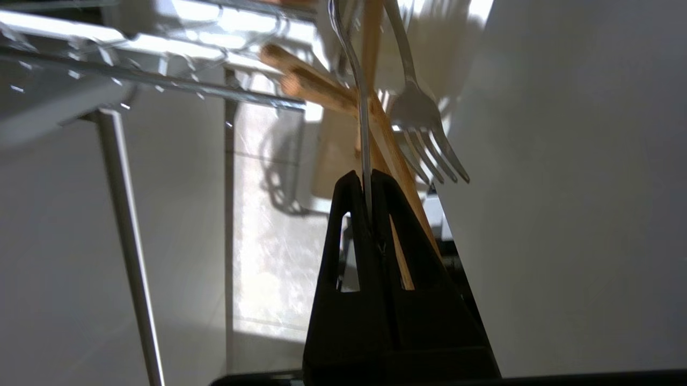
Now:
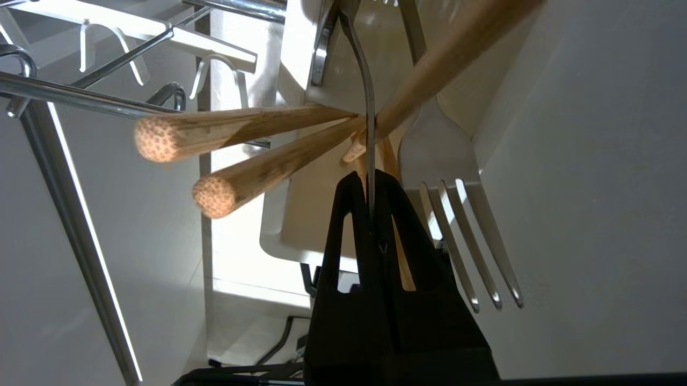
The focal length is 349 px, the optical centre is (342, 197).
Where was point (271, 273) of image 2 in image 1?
[289, 308]
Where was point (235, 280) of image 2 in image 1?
[254, 318]
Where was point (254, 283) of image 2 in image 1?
[273, 322]
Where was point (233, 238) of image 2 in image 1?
[252, 275]
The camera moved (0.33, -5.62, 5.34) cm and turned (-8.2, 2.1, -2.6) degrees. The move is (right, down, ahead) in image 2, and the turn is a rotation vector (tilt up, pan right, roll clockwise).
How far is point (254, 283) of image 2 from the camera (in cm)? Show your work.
In image 1: (273, 322)
Lens distortion: small
Corrected for the turn = (273, 322) rotated by (8.2, -2.1, 2.6) degrees = (258, 265)
Shift in y = 265 - 283 = -18 px
Pixels from centre = 265 - 197 = 68 px
Depth = (focal length × move down - pixels from centre × move ahead) / shift = (349 × (-5.62) - 68 × 5.34) / (-18) = (-1961.38 - 363.12) / (-18) = -2324.5 / (-18) = 129.1 cm
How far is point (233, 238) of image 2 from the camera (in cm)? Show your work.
In image 1: (252, 275)
Lens distortion: small
Corrected for the turn = (252, 275) rotated by (8.2, -2.1, 2.6) degrees = (238, 220)
Shift in y = 220 - 238 = -18 px
Pixels from centre = 220 - 197 = 23 px
Depth = (focal length × move down - pixels from centre × move ahead) / shift = (349 × (-5.62) - 23 × 5.34) / (-18) = (-1961.38 - 122.82) / (-18) = -2084.2 / (-18) = 115.8 cm
